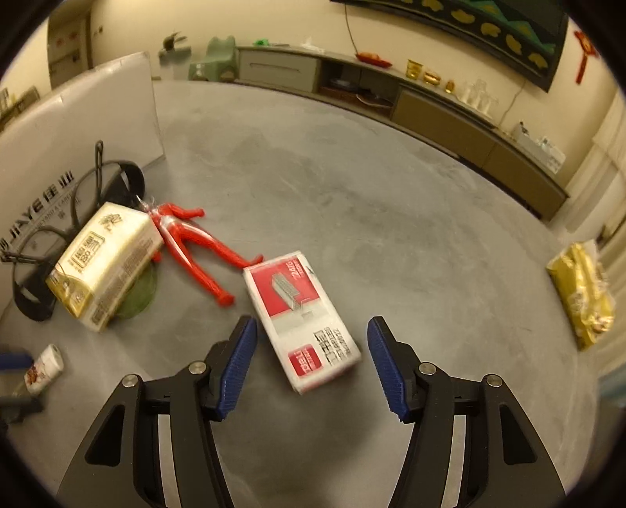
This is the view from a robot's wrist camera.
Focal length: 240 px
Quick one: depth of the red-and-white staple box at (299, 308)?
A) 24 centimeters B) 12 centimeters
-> B)
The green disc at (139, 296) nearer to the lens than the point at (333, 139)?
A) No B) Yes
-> B)
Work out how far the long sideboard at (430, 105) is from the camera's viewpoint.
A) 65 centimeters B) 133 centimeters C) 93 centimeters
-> C)
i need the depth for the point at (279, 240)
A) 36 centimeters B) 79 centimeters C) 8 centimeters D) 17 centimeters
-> D)
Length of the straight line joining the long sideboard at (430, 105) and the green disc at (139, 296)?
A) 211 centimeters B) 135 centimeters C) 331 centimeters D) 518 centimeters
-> B)
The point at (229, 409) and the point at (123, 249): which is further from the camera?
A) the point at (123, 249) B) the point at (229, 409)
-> A)
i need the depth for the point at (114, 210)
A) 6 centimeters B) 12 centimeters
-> B)
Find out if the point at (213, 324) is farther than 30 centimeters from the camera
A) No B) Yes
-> A)
